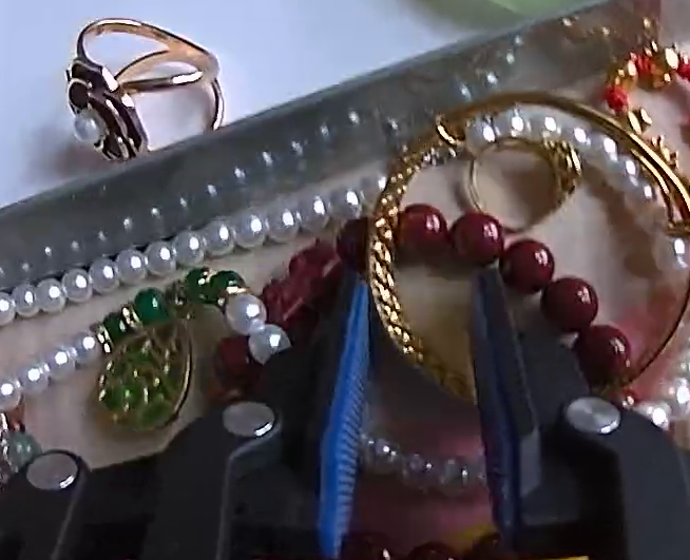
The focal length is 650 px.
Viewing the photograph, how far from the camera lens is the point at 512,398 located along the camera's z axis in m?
0.08

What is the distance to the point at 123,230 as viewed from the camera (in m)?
0.14

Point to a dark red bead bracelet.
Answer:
[530, 262]

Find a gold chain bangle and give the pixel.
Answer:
(398, 288)

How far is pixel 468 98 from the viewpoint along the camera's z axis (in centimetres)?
13.7

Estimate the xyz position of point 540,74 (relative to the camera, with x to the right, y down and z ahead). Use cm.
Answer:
(4.4, -4.6, 13.8)

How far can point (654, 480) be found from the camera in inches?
2.62

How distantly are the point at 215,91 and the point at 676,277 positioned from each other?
116 mm

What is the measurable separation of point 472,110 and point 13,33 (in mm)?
153

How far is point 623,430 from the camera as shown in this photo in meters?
0.07

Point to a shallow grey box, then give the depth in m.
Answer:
(213, 182), 0.135 m

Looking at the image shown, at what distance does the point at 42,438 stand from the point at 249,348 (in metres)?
0.06

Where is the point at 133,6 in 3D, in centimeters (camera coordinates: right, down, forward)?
(-6.7, -8.0, 17.9)

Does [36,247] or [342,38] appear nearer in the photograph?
[36,247]

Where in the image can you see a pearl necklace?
(129,277)

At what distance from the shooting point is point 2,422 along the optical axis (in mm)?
124

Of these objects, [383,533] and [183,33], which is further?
[183,33]

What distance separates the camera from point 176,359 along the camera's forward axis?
13.3 centimetres

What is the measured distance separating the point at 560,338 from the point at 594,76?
0.219ft

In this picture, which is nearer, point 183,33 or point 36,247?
point 36,247

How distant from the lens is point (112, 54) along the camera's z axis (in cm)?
17.3

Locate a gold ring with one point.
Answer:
[139,88]
